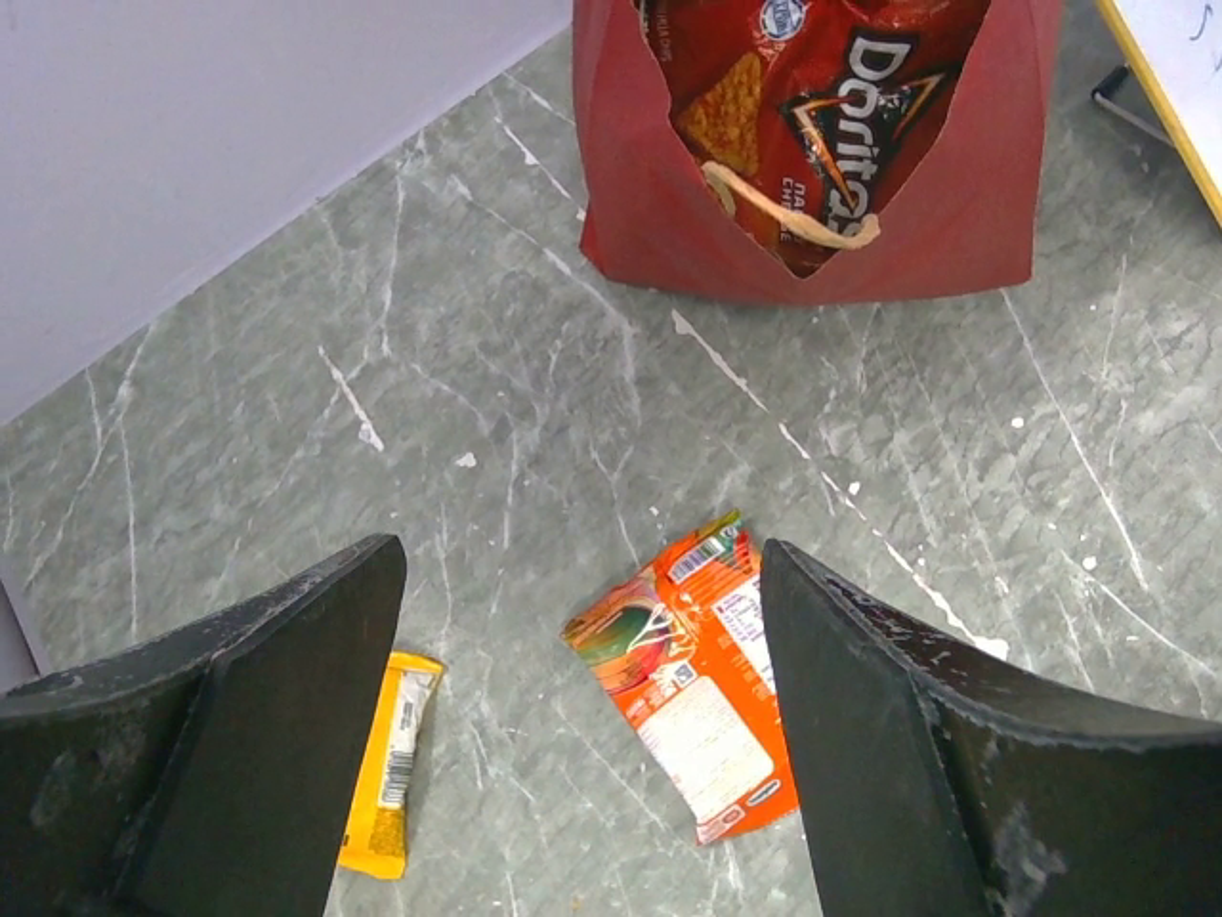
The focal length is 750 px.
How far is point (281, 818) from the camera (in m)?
0.096
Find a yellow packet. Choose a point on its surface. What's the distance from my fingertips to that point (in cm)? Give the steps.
Where the fingertips would meet: at (615, 558), depth ≈ 14.9 cm
Yellow packet: at (375, 835), depth ≈ 43.6 cm
Forward = object depth - fingertip depth = 43.6 - 14.9 = 28.7 cm
Right of the fingertips ≈ -13.9 cm
Down from the fingertips ≈ 20.0 cm
Distance = √(forward² + right² + down²) = √(28.7² + (-13.9)² + 20.0²) = 37.6 cm
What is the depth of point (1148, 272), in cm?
49.1
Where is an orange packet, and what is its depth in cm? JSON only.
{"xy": [673, 644], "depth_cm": 43.4}
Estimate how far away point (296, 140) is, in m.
0.569
